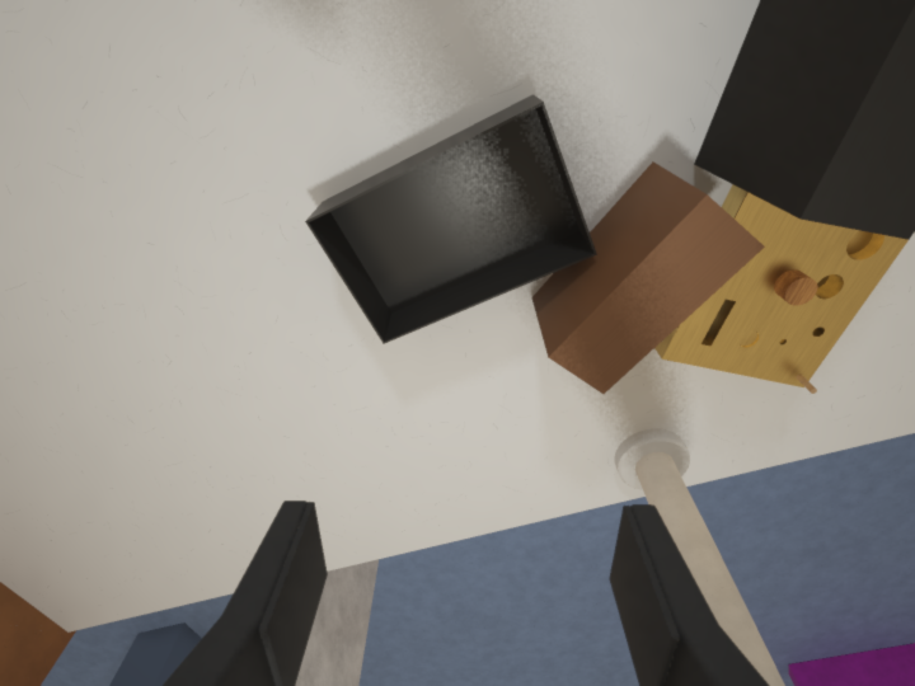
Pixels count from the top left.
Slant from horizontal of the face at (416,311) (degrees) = 90
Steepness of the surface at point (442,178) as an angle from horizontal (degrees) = 0
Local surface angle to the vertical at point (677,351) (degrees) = 90
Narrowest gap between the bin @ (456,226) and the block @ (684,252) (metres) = 0.007
